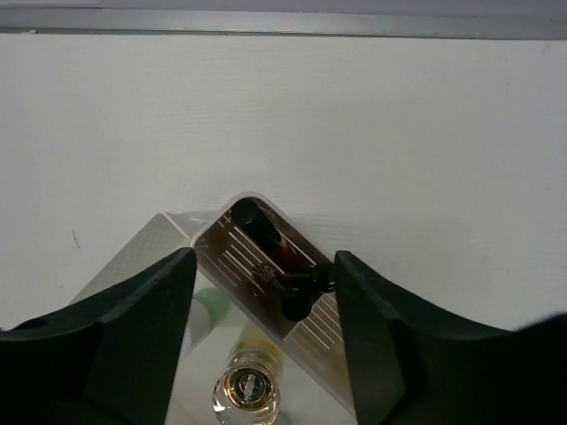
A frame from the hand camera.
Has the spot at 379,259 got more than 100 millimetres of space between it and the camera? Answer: yes
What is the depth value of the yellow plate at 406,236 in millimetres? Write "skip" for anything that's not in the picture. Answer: skip
